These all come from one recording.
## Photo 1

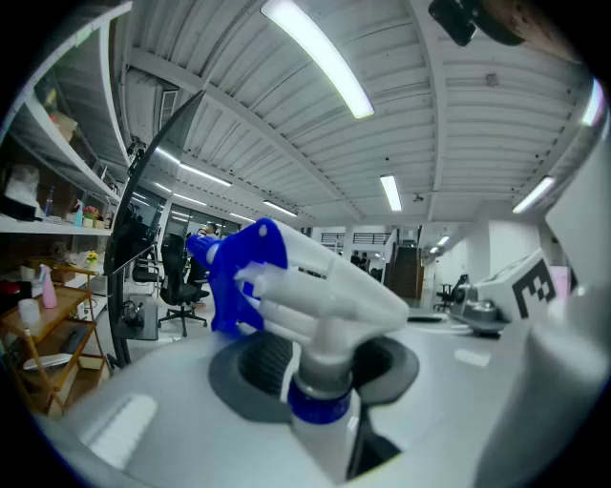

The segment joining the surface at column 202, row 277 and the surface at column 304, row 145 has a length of 2.62 metres.
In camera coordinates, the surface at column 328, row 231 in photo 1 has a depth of 4.10 metres.
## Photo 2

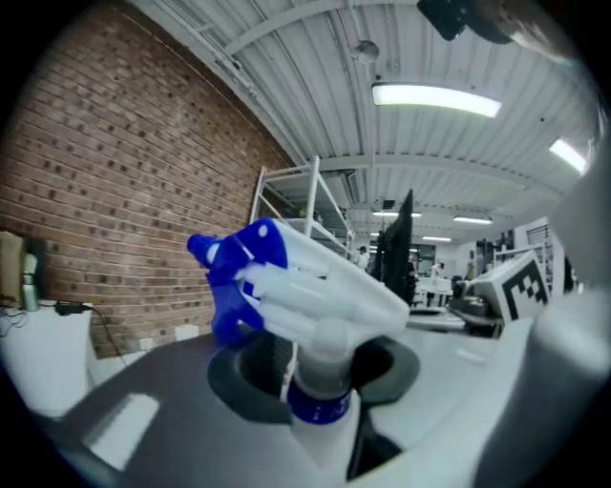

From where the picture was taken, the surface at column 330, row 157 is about 2.20 metres away.
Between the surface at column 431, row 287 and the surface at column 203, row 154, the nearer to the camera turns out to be the surface at column 203, row 154.
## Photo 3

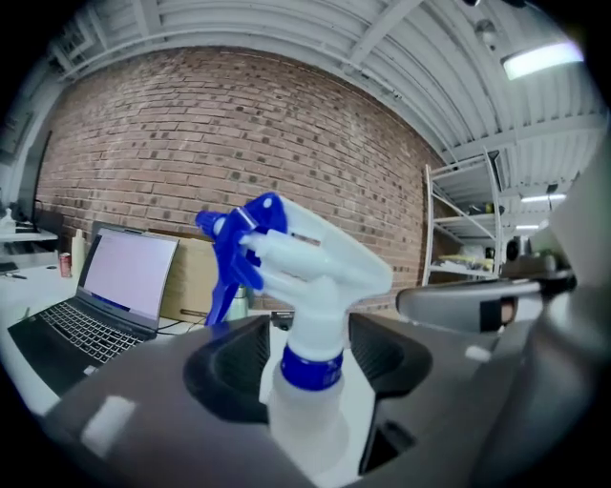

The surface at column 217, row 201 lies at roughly 0.55 metres from the camera.
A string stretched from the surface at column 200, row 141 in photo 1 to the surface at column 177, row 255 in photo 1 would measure 1.93 metres.
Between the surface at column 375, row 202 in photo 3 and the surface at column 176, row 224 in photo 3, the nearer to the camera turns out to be the surface at column 176, row 224 in photo 3.
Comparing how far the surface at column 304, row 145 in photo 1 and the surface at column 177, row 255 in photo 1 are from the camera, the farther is the surface at column 304, row 145 in photo 1.
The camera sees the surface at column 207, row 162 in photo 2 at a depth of 0.83 metres.
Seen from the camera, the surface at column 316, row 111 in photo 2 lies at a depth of 1.38 metres.
